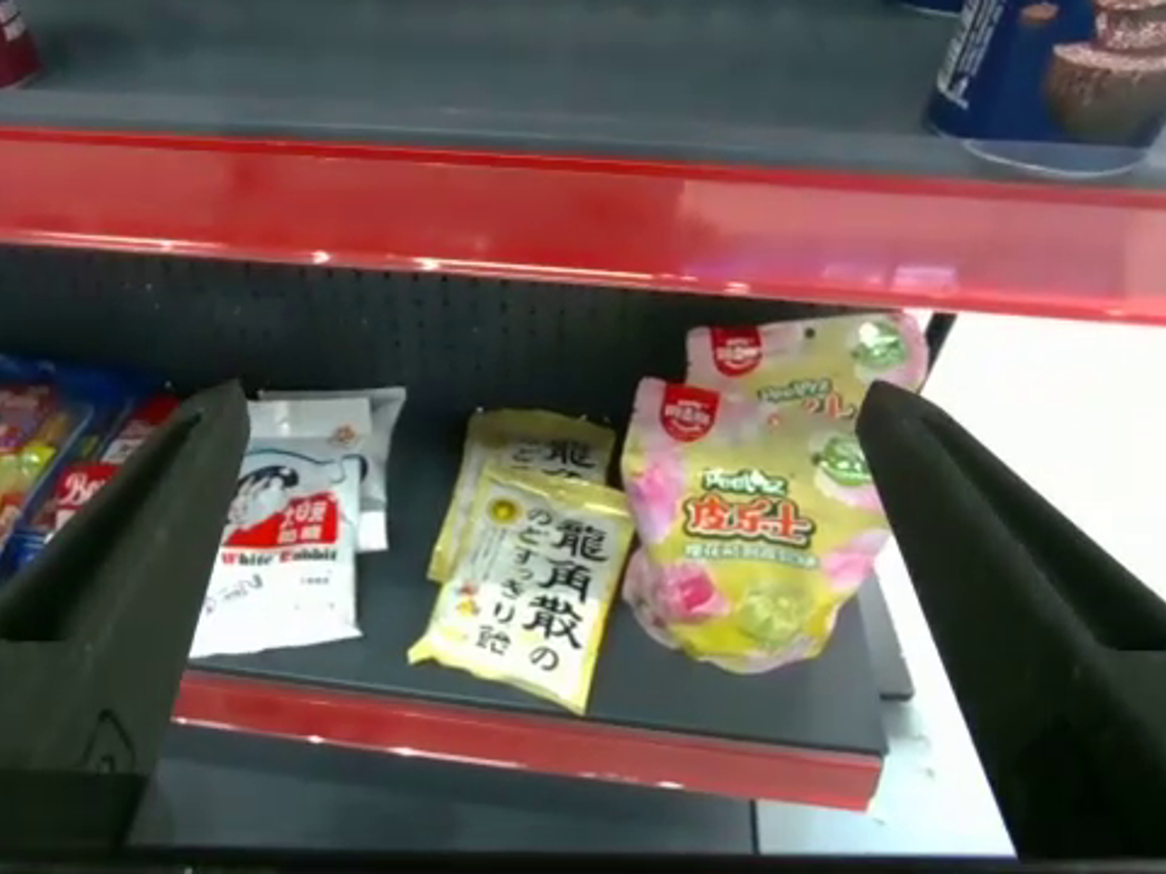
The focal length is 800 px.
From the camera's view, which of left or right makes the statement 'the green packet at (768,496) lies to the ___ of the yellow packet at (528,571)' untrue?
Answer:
Left
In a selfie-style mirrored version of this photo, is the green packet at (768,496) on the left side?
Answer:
Yes
